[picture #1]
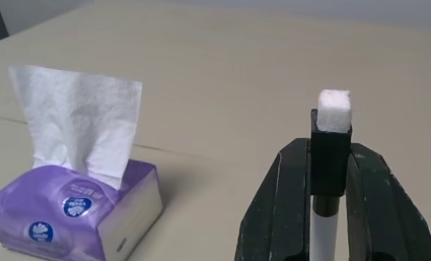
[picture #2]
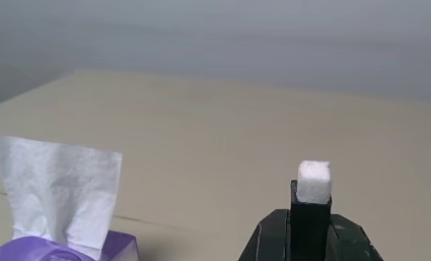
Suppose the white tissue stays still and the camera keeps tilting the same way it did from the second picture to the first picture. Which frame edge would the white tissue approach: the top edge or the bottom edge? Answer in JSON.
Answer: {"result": "the top edge"}
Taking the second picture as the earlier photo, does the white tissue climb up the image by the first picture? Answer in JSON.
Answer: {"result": "yes"}
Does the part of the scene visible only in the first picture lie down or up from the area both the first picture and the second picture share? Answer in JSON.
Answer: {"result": "down"}
